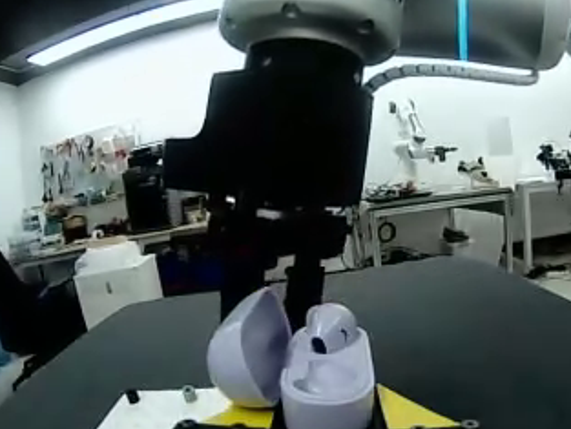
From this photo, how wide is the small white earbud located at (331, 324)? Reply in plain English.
Probably around 0.014 meters.

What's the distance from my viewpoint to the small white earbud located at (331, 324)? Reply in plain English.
0.105 meters, roughly.

